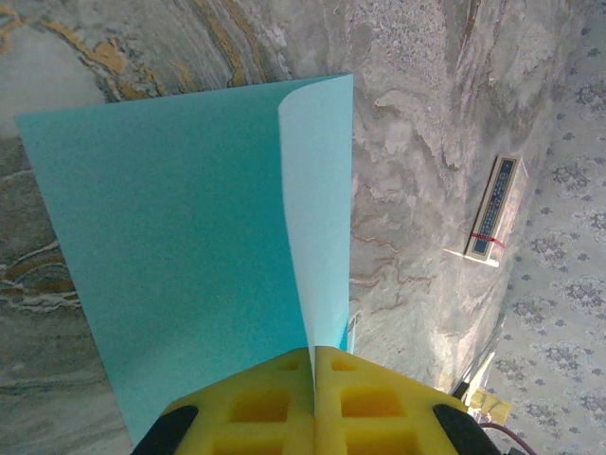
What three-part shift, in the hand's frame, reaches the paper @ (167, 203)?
3.3 cm left, 4.1 cm up, 0.7 cm forward.
